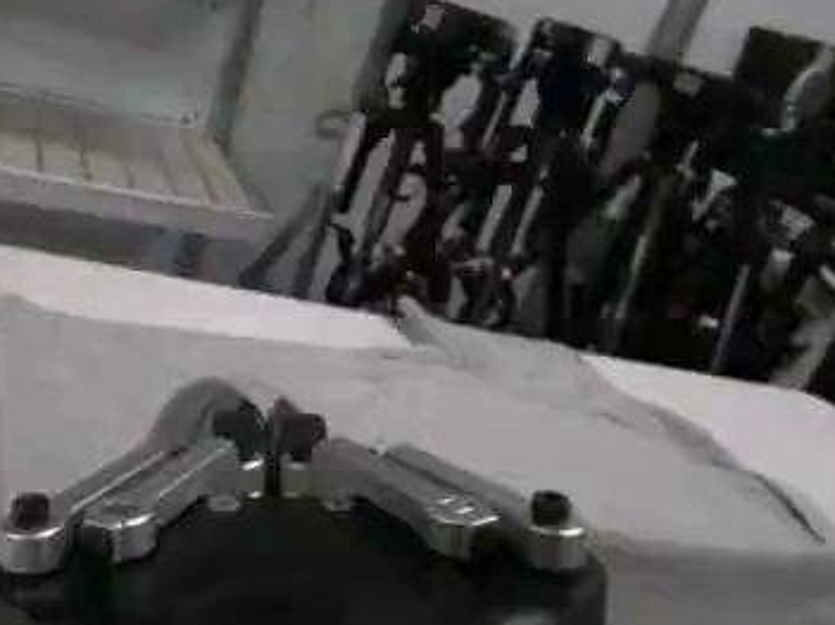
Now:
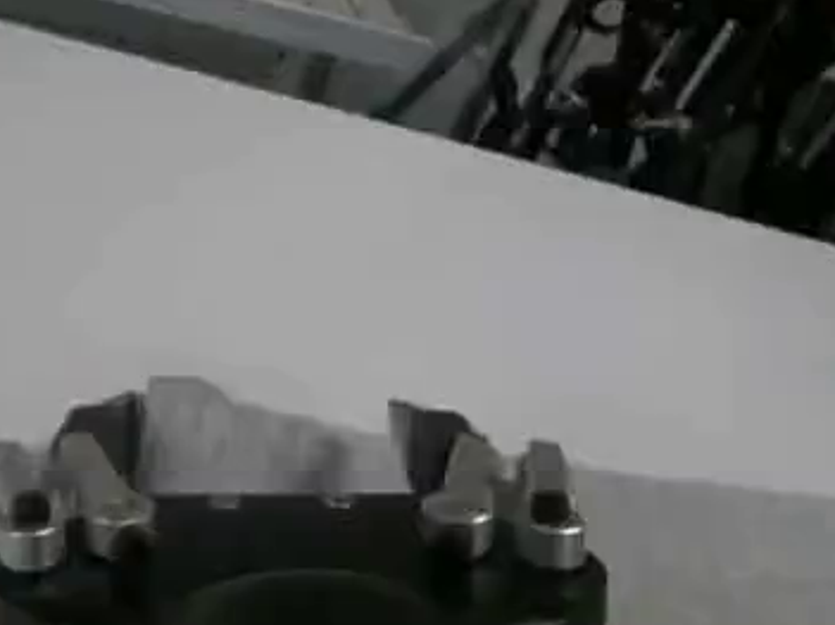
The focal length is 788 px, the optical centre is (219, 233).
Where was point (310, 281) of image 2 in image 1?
[167, 387]
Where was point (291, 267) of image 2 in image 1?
[154, 380]
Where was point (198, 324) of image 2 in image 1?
[97, 415]
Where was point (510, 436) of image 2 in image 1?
hidden
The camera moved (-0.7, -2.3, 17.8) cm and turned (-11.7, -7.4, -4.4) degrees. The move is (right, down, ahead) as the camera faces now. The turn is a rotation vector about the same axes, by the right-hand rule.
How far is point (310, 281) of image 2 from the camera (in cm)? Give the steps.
Match in image 1: (167, 387)
Lens distortion: small
With the camera's turn undone = (167, 387) rotated by (11.7, 7.4, 4.4) degrees = (264, 224)
Parallax in y = 224 - 281 = -57 px
Pixels from centre = 224 - 233 = -9 px
Depth = (focal length * move down - pixels from centre * move ahead) / parallax = (788 * (-2.3) - (-9) * 17.8) / (-57) = (-1812.4 - (-160.2)) / (-57) = -1652.2 / (-57) = 29.0 cm
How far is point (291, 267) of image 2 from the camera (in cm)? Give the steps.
Match in image 1: (154, 380)
Lens distortion: small
With the camera's turn undone = (154, 380) rotated by (11.7, 7.4, 4.4) degrees = (252, 216)
Parallax in y = 216 - 267 = -51 px
Pixels from centre = 216 - 233 = -17 px
Depth = (focal length * move down - pixels from centre * move ahead) / parallax = (788 * (-2.3) - (-17) * 17.8) / (-51) = (-1812.4 - (-302.6)) / (-51) = -1509.8 / (-51) = 29.6 cm
